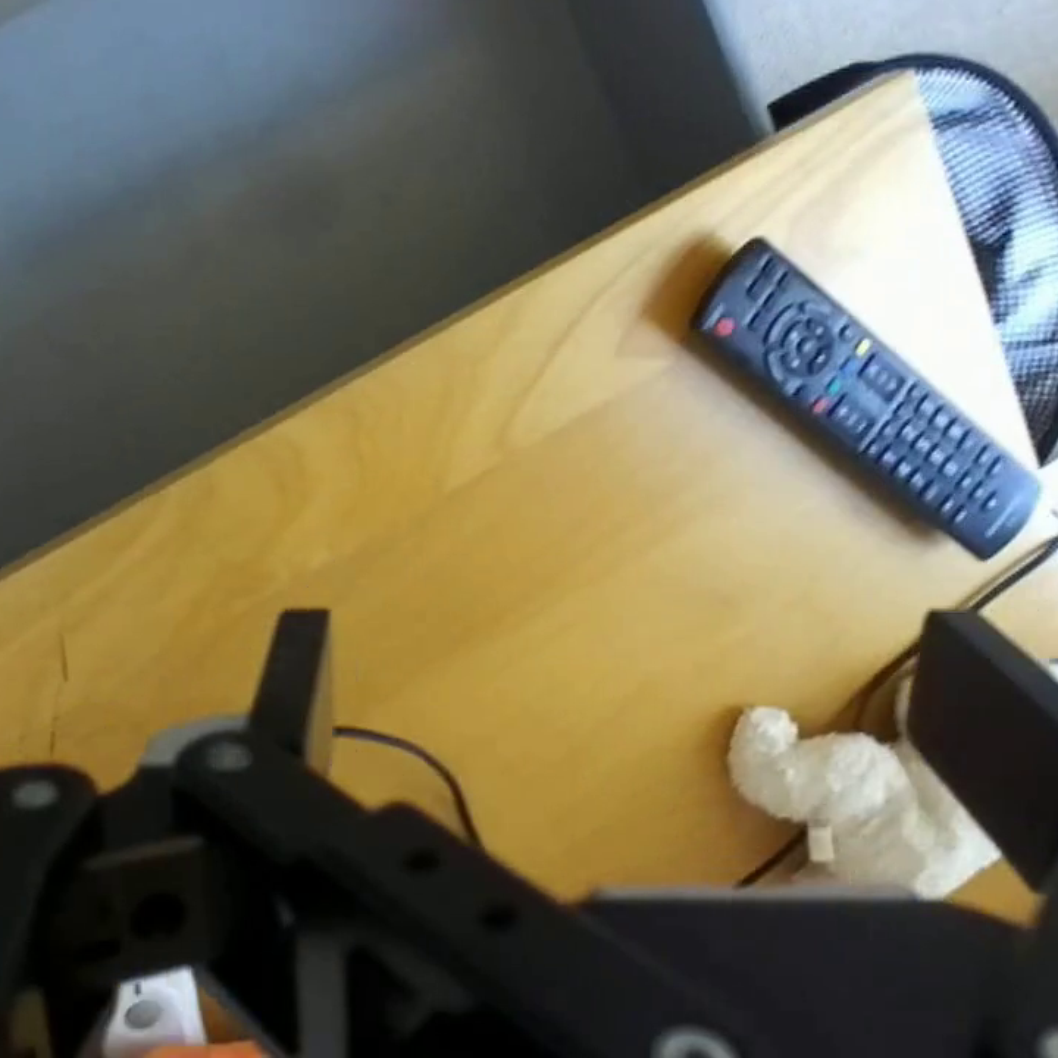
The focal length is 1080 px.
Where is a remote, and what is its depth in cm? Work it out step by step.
Pixel: (772, 321)
Endpoints: (833, 443), (904, 362)
Size in pixels = √((904 - 833)² + (443 - 362)²) = 108 px
True size ≈ 4.7 cm
Distance = focal length × true size / size in pixels = 1080 × 4.7 / 108 = 47.0 cm
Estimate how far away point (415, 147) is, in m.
0.674
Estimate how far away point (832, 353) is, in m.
0.481
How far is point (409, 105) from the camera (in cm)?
66.6
